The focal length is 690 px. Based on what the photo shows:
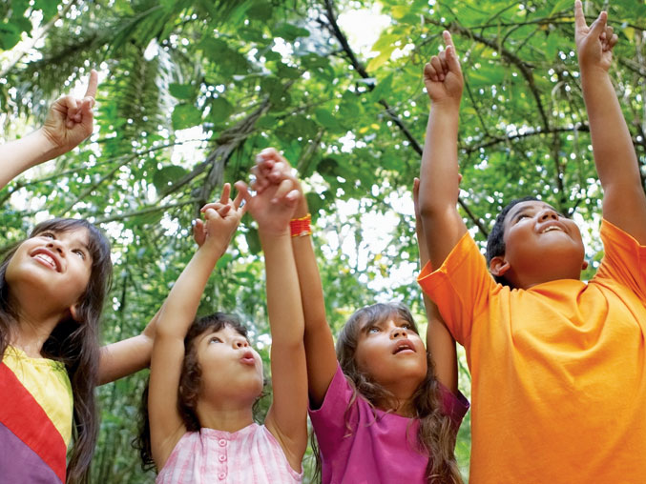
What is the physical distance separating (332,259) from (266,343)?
139 centimetres

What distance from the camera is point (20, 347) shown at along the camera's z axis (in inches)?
55.1

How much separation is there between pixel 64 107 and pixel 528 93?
7.43 ft

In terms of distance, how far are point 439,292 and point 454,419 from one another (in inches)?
11.3

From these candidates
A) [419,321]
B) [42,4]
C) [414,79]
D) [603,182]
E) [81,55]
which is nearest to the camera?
[603,182]

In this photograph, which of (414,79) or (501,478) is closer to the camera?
(501,478)

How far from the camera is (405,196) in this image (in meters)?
4.07

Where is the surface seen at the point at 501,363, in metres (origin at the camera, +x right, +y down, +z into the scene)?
(0.36, 0.25, 1.42)

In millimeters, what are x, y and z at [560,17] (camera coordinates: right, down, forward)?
(754, -714, 2226)

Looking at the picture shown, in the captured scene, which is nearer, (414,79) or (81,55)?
(414,79)

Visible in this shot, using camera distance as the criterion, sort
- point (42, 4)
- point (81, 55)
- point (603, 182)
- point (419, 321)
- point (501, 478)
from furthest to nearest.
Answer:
point (419, 321) → point (81, 55) → point (42, 4) → point (603, 182) → point (501, 478)

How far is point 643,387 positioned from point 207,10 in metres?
1.51

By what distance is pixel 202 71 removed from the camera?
3.05 metres

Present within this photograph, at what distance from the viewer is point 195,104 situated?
2321 millimetres

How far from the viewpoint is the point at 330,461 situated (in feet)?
4.85

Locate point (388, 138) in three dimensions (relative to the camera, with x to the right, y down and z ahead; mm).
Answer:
(297, -469, 3134)

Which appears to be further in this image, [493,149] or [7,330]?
[493,149]

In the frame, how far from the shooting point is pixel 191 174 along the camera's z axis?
7.75ft

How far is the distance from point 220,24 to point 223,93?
387 millimetres

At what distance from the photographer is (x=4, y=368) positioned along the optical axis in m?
1.31

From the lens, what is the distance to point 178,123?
219 centimetres

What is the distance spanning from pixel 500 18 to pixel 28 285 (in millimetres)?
1633

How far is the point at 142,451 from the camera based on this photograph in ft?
5.10
